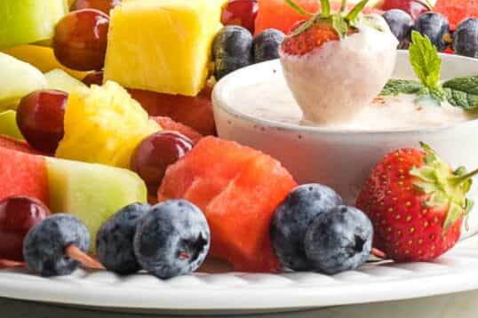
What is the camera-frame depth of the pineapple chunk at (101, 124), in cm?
58.3
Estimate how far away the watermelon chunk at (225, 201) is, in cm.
54.3
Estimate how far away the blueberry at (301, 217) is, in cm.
53.3
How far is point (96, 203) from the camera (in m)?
0.554
